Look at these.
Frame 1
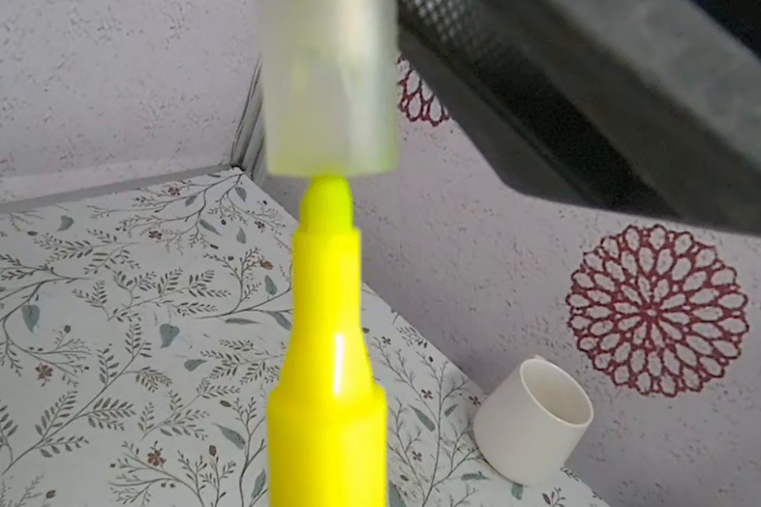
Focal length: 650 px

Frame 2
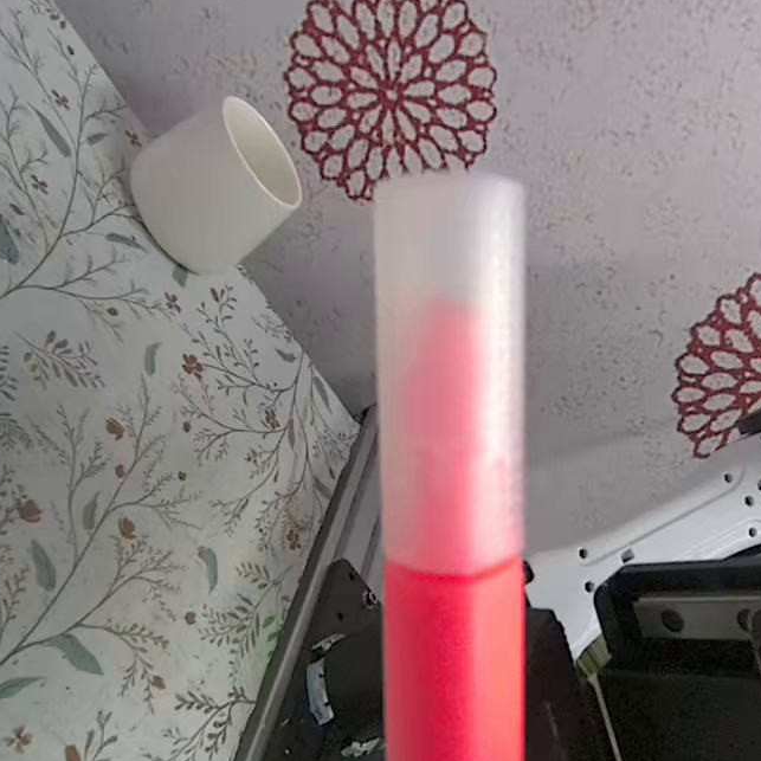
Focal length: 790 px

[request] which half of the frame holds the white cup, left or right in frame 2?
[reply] left
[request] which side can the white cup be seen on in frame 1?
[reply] right
